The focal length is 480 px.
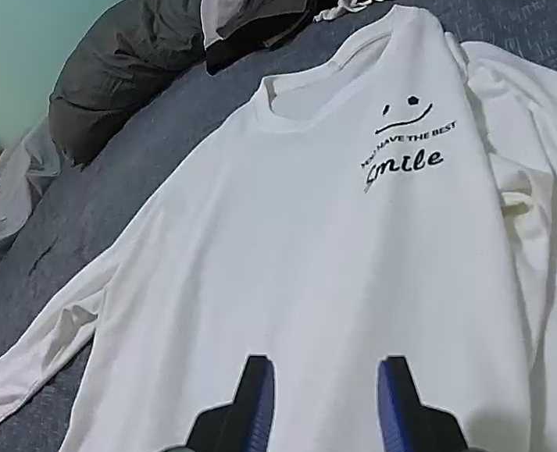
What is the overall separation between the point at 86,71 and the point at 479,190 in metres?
1.029

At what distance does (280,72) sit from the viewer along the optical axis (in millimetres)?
577

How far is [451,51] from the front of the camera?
30.7 cm

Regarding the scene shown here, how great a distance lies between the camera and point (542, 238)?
0.172 metres

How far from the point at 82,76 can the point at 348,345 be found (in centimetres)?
103.4

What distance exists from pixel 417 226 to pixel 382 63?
0.227 m

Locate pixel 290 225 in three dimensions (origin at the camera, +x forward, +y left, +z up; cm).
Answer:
(30.8, -0.7, 0.0)

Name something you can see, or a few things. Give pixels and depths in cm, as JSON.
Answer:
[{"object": "dark duvet", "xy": [122, 57], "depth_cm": 96.0}]

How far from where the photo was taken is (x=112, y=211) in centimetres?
65.2

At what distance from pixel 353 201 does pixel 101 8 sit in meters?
1.382

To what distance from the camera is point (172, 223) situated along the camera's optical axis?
0.428 metres

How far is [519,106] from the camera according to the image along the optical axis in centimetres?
23.0

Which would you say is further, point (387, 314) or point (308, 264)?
point (308, 264)

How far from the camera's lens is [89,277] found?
477 mm

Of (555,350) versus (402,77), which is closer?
(555,350)

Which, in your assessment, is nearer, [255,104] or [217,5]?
[255,104]

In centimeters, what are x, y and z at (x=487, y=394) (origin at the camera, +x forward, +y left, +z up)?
(14.2, -6.9, -5.6)

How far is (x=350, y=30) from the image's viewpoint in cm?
53.1
